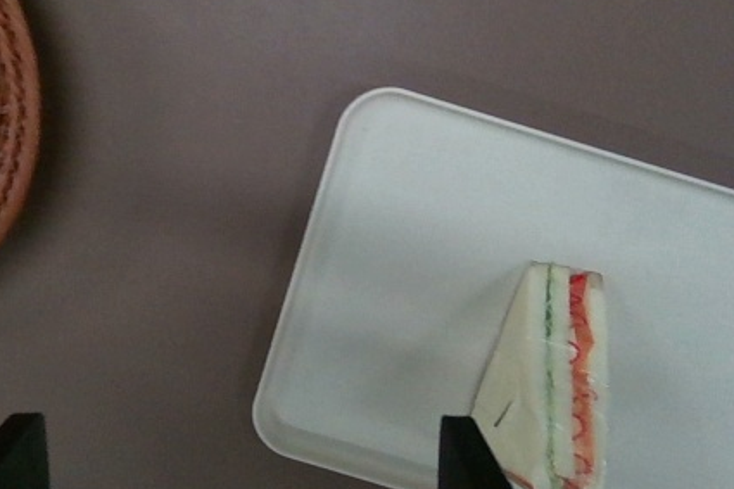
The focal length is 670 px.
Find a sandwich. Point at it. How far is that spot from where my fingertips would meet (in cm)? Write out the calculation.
Where the fingertips would meet: pixel (248, 422), depth ≈ 16.3 cm
Sandwich: pixel (553, 381), depth ≈ 39.8 cm
Forward = object depth - fingertip depth = 39.8 - 16.3 = 23.5 cm
Right of the fingertips ≈ 16.4 cm
Down from the fingertips ≈ 5.1 cm
Straight-line distance = sqrt(forward^2 + right^2 + down^2) = sqrt(23.5^2 + 16.4^2 + 5.1^2) = 29.1 cm
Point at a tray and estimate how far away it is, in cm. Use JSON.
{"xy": [434, 232], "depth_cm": 44.9}
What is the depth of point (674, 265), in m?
0.443
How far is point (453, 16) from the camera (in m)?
0.425
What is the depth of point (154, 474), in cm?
49.4
